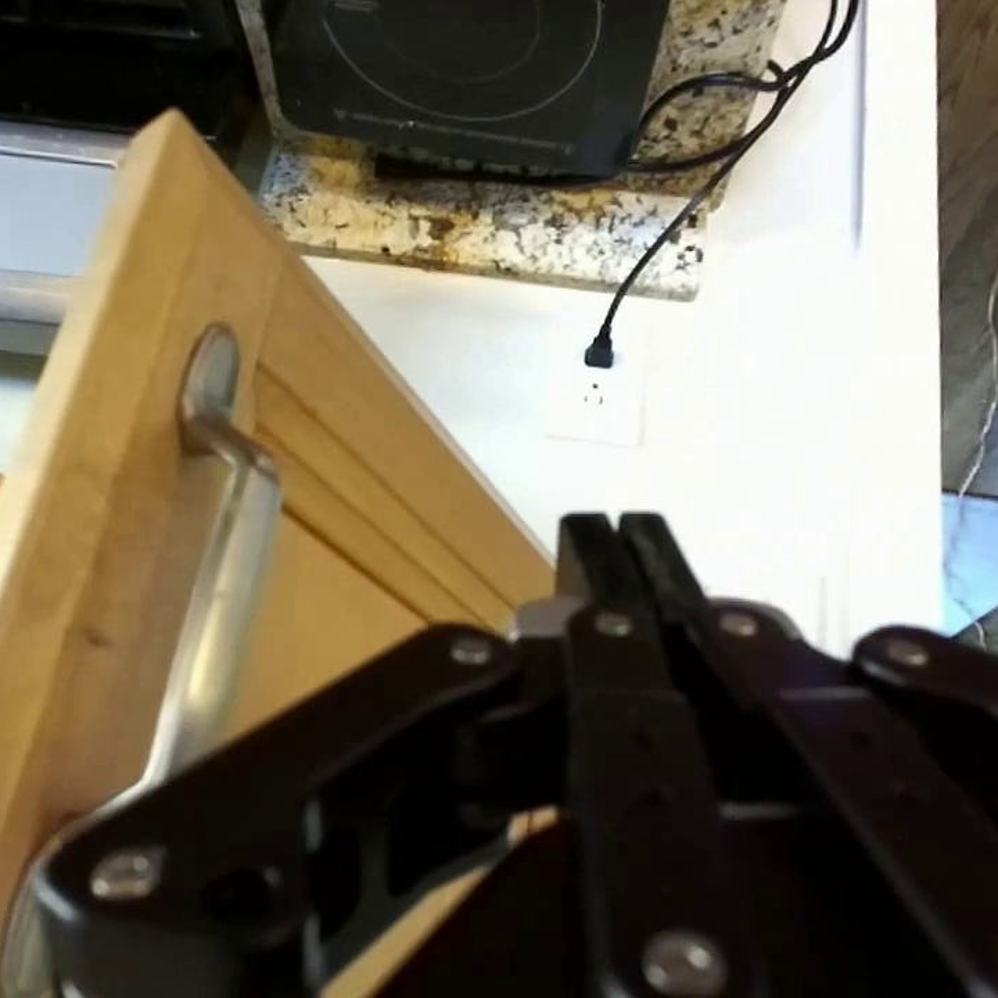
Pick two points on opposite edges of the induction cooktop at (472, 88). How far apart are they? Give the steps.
Actual size ≈ 29.1 cm
Opposite edges: (277, 88), (646, 88)
Apparent size = 646 - 277 = 369 px
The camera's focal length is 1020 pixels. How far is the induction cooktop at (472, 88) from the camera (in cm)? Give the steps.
Depth = focal length · actual size / apparent size = 1020 · 29.1 / 369 = 80.4 cm
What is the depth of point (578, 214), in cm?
93.7
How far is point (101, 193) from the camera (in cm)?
79.9
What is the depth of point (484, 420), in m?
0.874
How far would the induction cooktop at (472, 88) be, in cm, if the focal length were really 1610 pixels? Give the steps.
Depth = focal length · actual size / apparent size = 1610 · 29.1 / 369 = 127.0 cm
